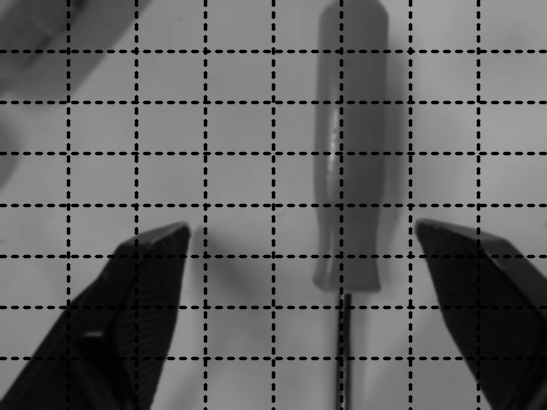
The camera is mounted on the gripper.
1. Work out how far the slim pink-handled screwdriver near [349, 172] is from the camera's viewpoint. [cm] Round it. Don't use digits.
nine centimetres
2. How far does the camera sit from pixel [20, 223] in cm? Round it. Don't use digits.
eleven centimetres
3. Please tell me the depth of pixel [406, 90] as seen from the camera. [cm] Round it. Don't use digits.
eleven centimetres
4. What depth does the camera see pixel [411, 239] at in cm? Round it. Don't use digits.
eleven centimetres
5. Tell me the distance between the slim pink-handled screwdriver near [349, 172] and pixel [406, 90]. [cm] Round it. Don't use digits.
four centimetres
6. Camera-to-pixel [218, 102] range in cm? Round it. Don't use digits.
eleven centimetres
